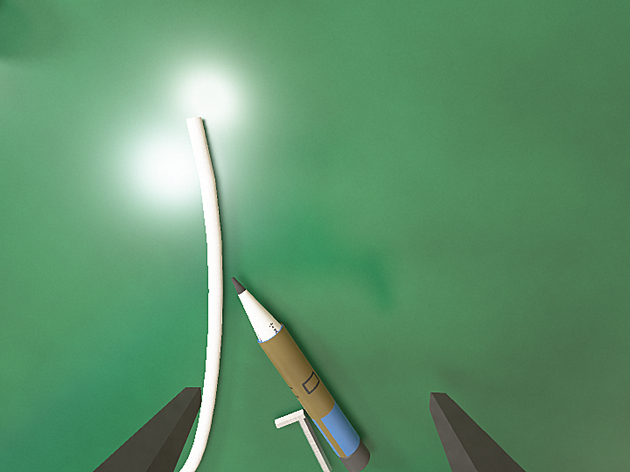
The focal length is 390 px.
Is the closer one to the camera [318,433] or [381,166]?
[381,166]

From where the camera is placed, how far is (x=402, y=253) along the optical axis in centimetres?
18.8

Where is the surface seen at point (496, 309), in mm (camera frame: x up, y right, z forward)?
(-37, 92, 195)

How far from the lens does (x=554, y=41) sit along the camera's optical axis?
0.17m

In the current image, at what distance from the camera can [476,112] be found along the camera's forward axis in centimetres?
17.4

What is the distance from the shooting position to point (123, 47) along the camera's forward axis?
16.6cm

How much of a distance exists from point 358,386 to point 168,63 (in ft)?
0.59

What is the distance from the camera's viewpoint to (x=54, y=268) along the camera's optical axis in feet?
0.61

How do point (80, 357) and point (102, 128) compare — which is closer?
point (102, 128)

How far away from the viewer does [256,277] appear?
0.620ft

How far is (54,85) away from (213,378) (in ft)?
0.50

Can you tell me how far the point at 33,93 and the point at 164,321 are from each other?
0.12 metres

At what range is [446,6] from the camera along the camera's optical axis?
16.5 centimetres

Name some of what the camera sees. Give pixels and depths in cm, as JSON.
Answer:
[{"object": "hex key", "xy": [308, 433], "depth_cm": 20.3}, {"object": "marker", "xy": [304, 384], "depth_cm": 18.6}]

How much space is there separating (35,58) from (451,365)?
24.2cm

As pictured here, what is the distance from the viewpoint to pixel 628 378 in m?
0.20

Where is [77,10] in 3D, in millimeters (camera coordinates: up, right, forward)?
(95, -100, 163)

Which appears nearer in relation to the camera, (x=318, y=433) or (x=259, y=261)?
(x=259, y=261)
